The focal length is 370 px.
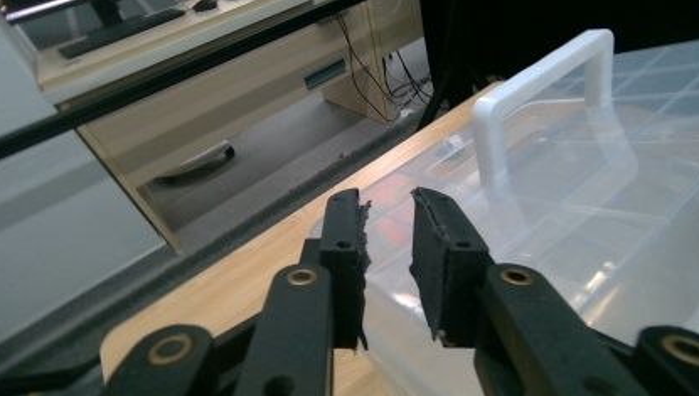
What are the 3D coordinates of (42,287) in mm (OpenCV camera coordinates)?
(-1045, 305, 1235)

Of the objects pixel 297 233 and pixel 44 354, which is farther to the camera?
pixel 44 354

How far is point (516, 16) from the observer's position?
1157mm

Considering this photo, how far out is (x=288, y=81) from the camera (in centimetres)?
149.6

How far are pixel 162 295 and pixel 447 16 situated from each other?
1.475 metres

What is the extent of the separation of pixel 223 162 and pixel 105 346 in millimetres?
1590

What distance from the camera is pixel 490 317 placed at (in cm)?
6.9

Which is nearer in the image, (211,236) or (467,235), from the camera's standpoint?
(467,235)

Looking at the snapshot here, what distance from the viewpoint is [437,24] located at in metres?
1.425

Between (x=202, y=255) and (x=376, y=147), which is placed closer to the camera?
(x=202, y=255)

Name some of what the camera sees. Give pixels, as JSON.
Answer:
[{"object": "box lid", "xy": [598, 231]}]

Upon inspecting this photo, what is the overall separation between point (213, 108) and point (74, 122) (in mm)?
544

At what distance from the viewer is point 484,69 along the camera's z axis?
1382 millimetres

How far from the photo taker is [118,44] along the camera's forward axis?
4.008 ft

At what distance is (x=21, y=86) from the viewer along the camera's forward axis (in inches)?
39.40

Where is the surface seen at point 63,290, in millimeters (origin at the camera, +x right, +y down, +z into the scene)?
(-1012, 328, 1280)

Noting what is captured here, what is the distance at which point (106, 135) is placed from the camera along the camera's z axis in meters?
1.196

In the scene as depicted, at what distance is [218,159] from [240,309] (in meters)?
1.686
